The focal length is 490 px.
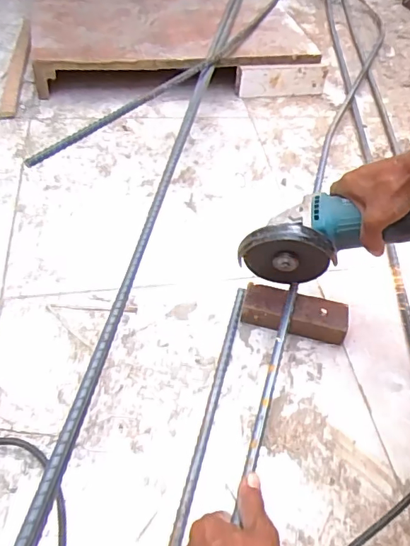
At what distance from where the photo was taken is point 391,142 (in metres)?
0.900

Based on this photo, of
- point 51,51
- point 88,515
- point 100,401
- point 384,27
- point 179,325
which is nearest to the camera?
point 88,515

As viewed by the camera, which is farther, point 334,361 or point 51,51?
point 51,51

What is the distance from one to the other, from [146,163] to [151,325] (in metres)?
0.328

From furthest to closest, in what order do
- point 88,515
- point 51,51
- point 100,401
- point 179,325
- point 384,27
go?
point 384,27, point 51,51, point 179,325, point 100,401, point 88,515

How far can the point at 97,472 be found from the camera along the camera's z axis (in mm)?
484

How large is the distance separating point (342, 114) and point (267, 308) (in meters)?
0.540

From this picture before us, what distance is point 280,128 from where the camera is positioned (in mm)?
921

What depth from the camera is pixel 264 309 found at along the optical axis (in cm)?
58.1

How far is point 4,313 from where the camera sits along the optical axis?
23.57 inches

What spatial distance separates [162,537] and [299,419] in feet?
0.583

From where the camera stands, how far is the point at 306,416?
534 mm

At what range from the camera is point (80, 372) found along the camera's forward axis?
555mm

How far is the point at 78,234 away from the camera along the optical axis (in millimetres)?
689

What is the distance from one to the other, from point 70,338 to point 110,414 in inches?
4.18

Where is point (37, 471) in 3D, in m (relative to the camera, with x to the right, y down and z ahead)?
(-0.156, 0.184, 0.483)

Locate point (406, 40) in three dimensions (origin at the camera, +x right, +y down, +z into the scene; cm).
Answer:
(53.6, -62.1, 122.9)

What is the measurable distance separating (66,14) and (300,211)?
2.476 ft

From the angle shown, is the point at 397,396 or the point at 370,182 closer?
the point at 370,182

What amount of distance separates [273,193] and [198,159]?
146 mm

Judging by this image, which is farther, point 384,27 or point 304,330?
point 384,27

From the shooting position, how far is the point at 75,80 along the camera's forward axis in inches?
35.34

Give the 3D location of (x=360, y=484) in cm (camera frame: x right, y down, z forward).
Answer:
(15.4, 20.9, 49.0)
